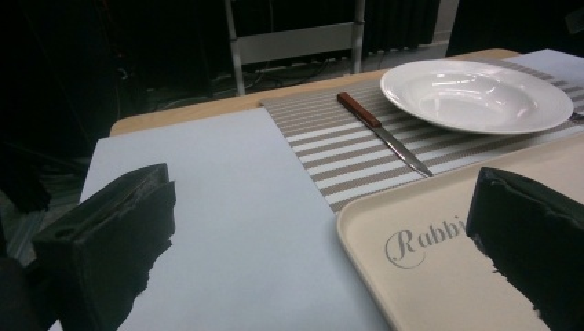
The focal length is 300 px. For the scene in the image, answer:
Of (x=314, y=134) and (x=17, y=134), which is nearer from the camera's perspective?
(x=314, y=134)

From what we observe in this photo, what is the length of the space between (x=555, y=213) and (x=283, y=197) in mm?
232

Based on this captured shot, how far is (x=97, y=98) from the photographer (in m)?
1.183

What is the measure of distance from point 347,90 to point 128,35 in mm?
1726

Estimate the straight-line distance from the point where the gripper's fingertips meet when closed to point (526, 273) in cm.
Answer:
6.6

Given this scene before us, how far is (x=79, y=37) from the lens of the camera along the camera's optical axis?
1.046 meters

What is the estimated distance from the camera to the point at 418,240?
234 millimetres

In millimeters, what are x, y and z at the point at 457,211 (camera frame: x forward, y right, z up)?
(256, 142, -39)

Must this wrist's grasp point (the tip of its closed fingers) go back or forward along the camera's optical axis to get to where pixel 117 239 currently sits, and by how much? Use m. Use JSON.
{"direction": "back", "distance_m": 0.049}

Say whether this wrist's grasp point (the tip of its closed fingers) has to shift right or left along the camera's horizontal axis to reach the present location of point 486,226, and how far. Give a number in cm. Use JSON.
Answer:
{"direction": "right", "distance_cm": 4.3}

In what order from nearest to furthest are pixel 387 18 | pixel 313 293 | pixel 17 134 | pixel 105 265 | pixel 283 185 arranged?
pixel 105 265 < pixel 313 293 < pixel 283 185 < pixel 17 134 < pixel 387 18

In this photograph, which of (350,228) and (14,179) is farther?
(14,179)

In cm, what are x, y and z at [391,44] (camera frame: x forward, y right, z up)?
(241.9, 80.9, 98.4)

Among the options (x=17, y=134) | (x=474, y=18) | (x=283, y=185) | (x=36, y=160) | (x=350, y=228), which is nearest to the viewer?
(x=350, y=228)

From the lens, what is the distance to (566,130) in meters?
0.352

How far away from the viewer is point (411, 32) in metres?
2.399

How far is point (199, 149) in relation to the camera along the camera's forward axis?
35.6cm

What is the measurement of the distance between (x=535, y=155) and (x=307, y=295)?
0.277 m

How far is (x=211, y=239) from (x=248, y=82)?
6.491ft

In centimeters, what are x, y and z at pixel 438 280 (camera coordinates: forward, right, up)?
(20.7, 10.2, -8.0)

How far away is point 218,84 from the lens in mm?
2091

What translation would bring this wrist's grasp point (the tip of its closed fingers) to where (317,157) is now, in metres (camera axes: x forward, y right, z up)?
(0.218, 0.018, 0.017)

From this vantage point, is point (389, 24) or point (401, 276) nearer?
point (401, 276)

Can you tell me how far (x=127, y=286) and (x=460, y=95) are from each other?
0.462 metres

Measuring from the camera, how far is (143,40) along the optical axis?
168.5 centimetres

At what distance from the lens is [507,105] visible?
38.5 cm

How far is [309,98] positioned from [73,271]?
16.59 inches
